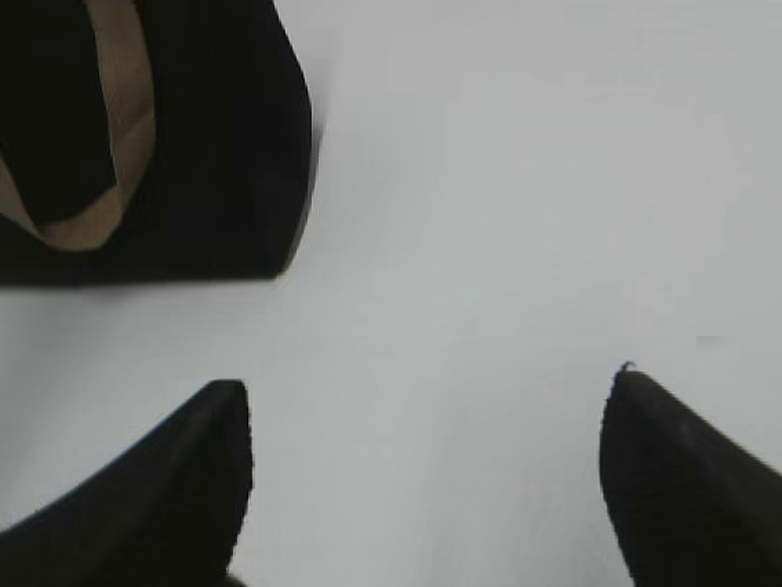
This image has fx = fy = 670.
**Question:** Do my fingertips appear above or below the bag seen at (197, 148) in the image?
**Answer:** In the image, the fingertips are below the bag seen at (197, 148).

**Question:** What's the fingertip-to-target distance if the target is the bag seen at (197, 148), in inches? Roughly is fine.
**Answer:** Looks like 12 inches.

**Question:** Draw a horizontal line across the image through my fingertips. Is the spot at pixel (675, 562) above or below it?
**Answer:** In the image, the spot at pixel (675, 562) is below the fingertips.

